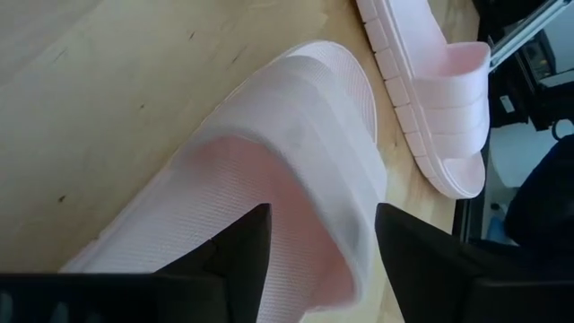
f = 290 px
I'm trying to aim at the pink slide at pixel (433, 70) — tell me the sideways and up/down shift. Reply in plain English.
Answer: 108 millimetres to the right and 47 millimetres up, then it's aligned.
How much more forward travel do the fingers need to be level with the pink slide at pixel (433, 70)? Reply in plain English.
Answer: Close to 155 millimetres.
